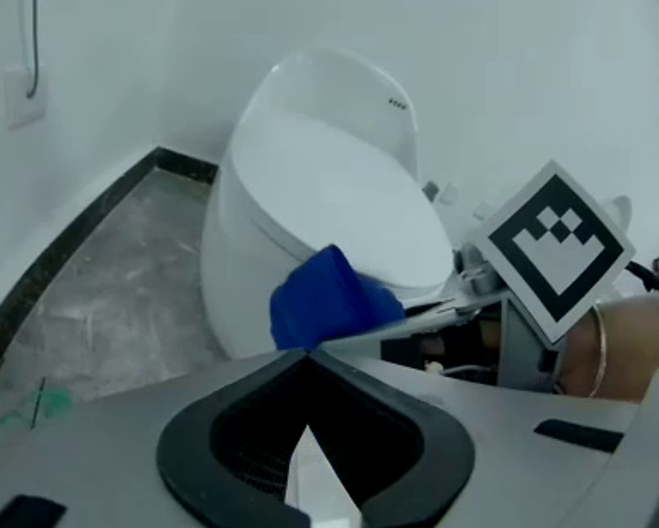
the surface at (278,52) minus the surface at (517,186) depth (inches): -19.4
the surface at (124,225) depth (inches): 24.3
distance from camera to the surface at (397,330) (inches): 6.0
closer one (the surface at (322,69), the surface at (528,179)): surface at (322,69)
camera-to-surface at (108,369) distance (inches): 15.5
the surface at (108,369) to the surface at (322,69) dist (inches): 31.1
